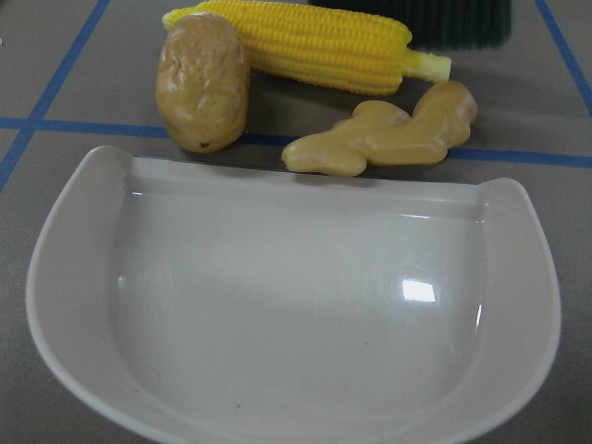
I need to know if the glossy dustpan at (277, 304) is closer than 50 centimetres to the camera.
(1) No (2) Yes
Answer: (2) Yes
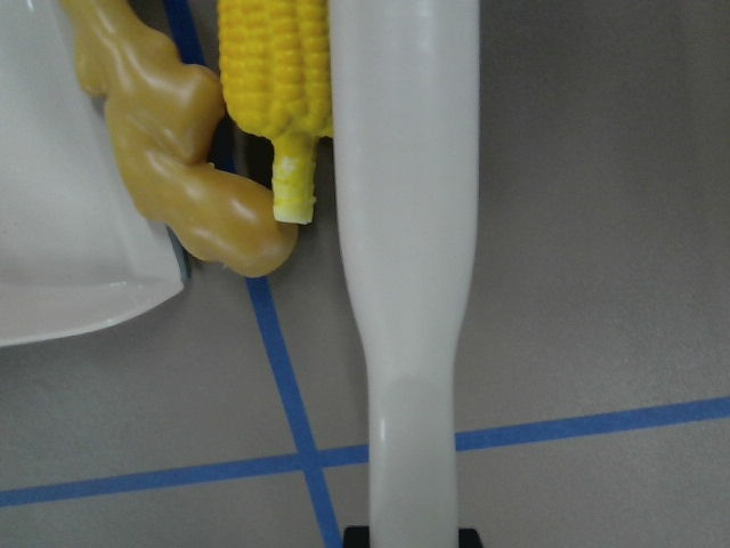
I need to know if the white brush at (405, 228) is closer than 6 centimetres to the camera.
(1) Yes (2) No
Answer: (2) No
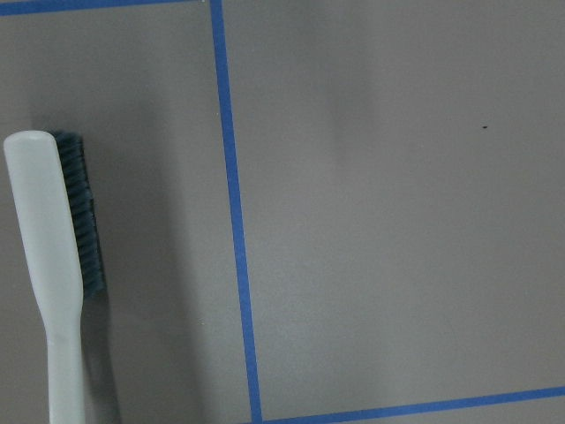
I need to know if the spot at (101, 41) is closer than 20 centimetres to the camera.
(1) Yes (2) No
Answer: (2) No
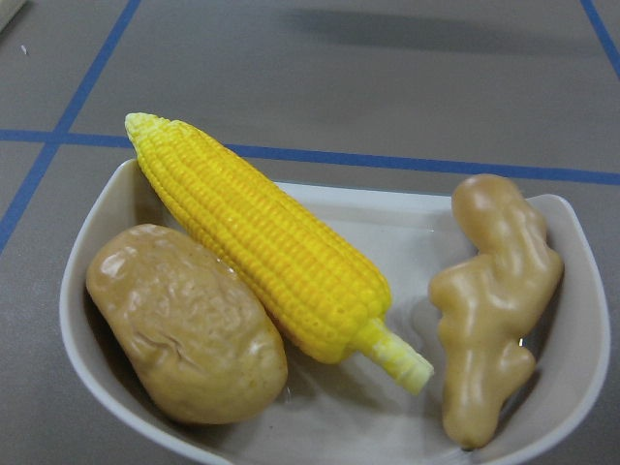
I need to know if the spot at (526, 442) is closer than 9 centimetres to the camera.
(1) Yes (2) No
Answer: (2) No
